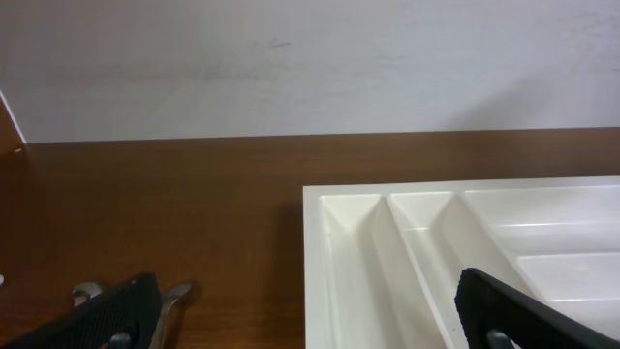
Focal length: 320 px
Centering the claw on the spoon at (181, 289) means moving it 12.3 centimetres left and 15.5 centimetres down.
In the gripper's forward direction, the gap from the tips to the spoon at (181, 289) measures 14.7 centimetres.
